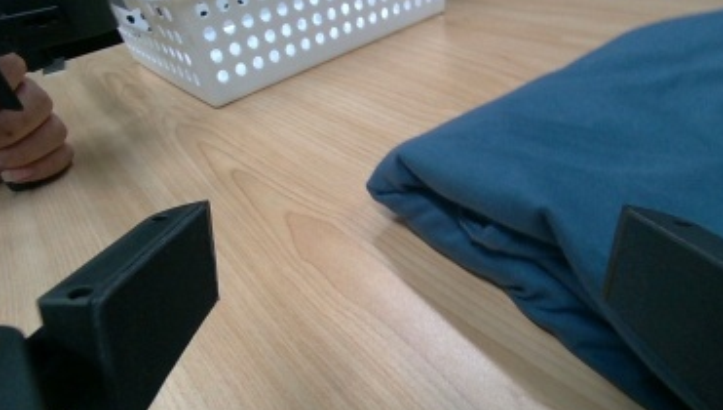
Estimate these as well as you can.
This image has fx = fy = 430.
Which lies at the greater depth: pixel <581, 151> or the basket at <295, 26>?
basket at <295, 26>
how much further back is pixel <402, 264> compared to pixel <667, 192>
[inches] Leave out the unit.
1.4
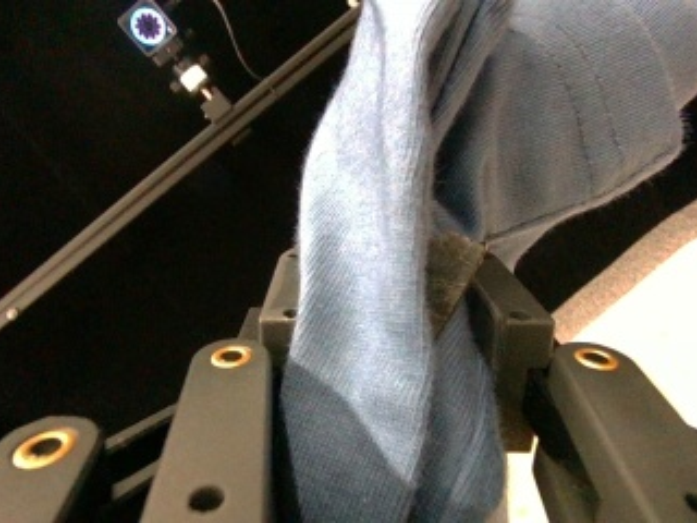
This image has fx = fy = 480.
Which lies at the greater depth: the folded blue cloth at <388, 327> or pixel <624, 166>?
pixel <624, 166>
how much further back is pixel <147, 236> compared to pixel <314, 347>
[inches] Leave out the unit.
31.9
